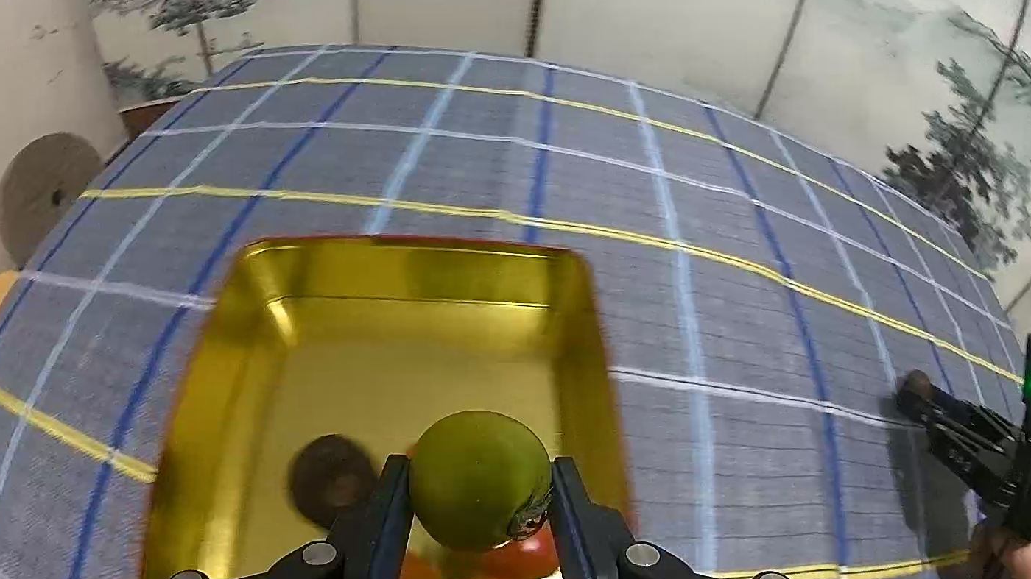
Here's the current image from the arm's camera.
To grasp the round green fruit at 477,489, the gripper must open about 3.4 cm.
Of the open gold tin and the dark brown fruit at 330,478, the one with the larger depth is the open gold tin.
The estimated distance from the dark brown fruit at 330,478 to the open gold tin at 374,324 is 9.7 cm.
